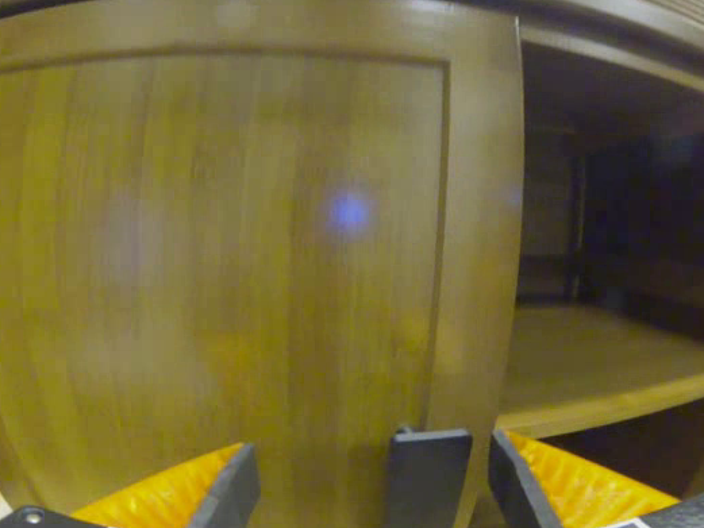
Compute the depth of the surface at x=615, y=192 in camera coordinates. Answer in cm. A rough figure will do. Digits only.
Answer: 53
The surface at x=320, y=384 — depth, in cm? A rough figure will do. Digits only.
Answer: 18
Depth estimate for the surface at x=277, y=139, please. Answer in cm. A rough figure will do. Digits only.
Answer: 17
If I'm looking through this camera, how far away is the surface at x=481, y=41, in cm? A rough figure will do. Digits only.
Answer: 17
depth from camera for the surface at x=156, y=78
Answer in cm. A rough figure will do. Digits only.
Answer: 15
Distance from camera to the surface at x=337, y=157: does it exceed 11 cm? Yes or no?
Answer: yes
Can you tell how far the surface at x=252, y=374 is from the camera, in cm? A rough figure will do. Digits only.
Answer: 18
